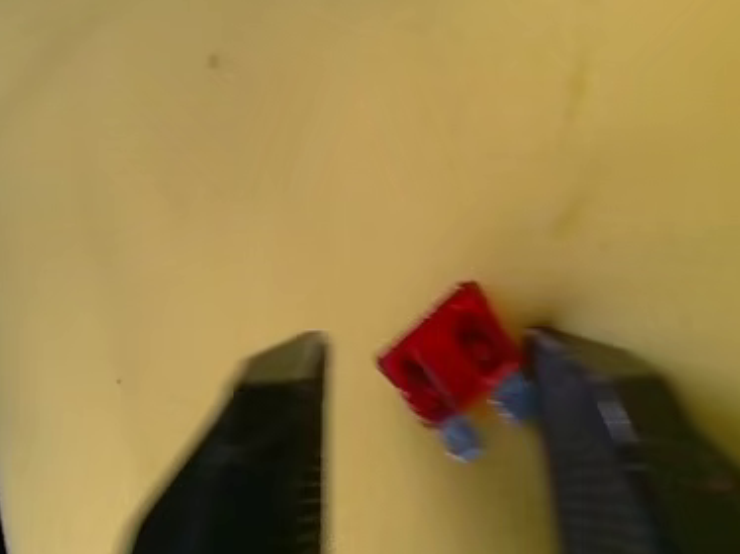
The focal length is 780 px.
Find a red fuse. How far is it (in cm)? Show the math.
Location: (460, 357)
Opposite edges: (415, 413), (509, 338)
Span in the image = sqrt((509 - 415)^2 + (413 - 338)^2) = 120 px
Physical span: about 1.6 cm
Distance = focal length * physical span / span in the image = 780 * 1.6 / 120 = 10.4 cm
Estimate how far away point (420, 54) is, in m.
0.11
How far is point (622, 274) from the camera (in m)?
0.09
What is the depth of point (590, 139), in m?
0.09
